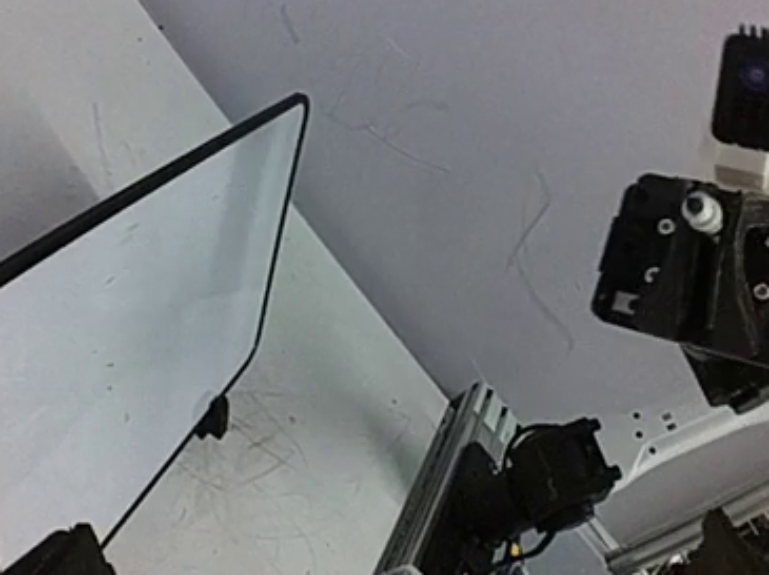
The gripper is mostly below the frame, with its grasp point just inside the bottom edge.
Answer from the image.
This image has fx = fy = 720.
> Give the straight-line distance between the whiteboard @ (91, 348) and the tool tip.
(A) 13.2 centimetres
(B) 21.6 centimetres
(C) 35.3 centimetres
B
